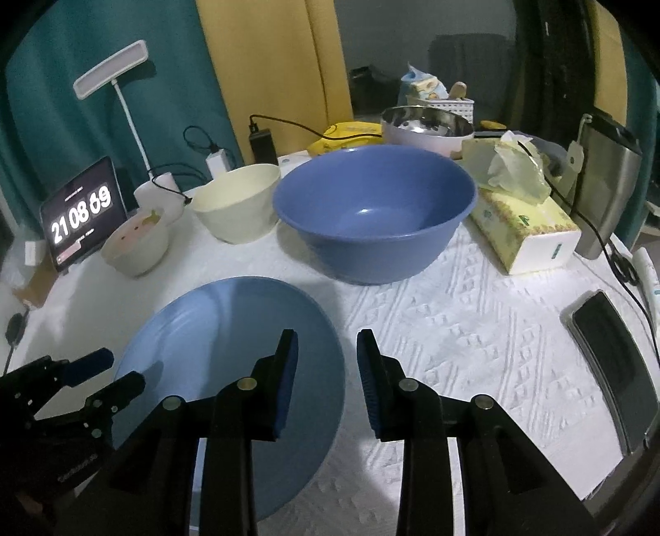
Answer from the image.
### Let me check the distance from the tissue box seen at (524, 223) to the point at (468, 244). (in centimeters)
7.2 centimeters

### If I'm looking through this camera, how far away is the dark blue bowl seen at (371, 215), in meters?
0.268 meters

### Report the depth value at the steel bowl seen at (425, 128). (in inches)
11.0 inches

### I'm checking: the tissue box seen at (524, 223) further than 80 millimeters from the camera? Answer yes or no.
yes

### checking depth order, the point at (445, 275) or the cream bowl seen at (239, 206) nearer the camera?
the point at (445, 275)

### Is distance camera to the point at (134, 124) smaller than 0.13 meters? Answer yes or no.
no

